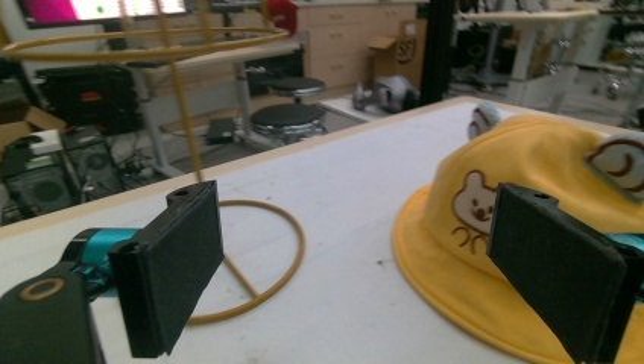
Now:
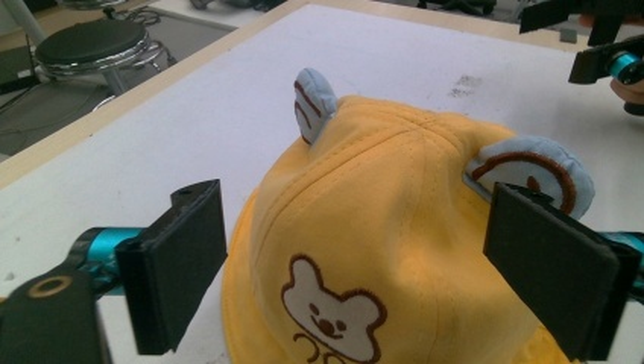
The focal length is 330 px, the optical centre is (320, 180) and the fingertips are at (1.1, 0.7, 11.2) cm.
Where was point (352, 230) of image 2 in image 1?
[508, 155]
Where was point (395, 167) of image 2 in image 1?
[536, 134]
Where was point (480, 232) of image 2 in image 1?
[591, 190]
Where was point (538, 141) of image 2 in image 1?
[633, 133]
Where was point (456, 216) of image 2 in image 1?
[572, 177]
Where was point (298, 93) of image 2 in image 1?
[476, 115]
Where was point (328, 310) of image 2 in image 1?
[484, 200]
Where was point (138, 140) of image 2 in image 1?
[339, 154]
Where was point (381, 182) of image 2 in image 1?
[527, 138]
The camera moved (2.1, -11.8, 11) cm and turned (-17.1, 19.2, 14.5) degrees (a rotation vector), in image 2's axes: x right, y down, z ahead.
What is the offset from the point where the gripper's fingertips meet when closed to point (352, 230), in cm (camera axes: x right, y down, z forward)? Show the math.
Same point in image 1: (508, 155)
Lens distortion: small
Without the rotation = (508, 155) rotated by (17.1, -19.2, -14.5) degrees = (367, 28)
Shift in y = 28 - 230 = -202 px
Pixels from centre = 28 - 180 = -152 px
Depth = (focal length * move down - pixels from centre * move ahead) / shift = (330 * (-11.8) - (-152) * 11) / (-202) = (-3894 - (-1672)) / (-202) = -2222 / (-202) = 11.0 cm
Right of the camera = (x - centre x) * depth / focal length = (352 - 320) * 11.0 / 330 = 1.1 cm
Down from the camera = (y - centre y) * depth / focal length = (230 - 180) * 11.0 / 330 = 1.7 cm
Offset = (right, down, depth) - fingertips = (1.1, 1.7, 11.0) - (1.1, 0.7, 11.2) = (0.0, 1.0, -0.2) cm
Would closing now pinch that exact spot? yes
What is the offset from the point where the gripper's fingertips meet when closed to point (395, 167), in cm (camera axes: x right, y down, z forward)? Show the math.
Same point in image 1: (536, 134)
Lens distortion: small
Without the rotation = (536, 134) rotated by (17.1, -19.2, -14.5) degrees = (388, 2)
Shift in y = 2 - 167 = -165 px
Pixels from centre = 2 - 180 = -178 px
Depth = (focal length * move down - pixels from centre * move ahead) / shift = (330 * (-11.8) - (-178) * 11) / (-165) = (-3894 - (-1958)) / (-165) = -1936 / (-165) = 11.7 cm
Right of the camera = (x - centre x) * depth / focal length = (395 - 320) * 11.7 / 330 = 2.7 cm
Down from the camera = (y - centre y) * depth / focal length = (167 - 180) * 11.7 / 330 = -0.5 cm
Offset = (right, down, depth) - fingertips = (2.7, -0.5, 11.7) - (1.1, 0.7, 11.2) = (1.6, -1.2, 0.5) cm
Would closing now pinch that exact spot? maybe
